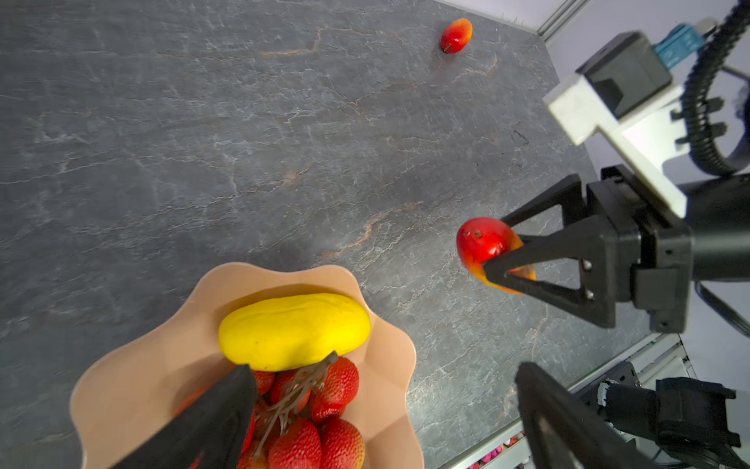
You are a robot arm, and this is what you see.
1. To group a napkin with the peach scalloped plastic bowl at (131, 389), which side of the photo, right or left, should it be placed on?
left
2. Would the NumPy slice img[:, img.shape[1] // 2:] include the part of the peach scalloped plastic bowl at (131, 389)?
no
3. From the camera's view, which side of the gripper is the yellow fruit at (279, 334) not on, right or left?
right
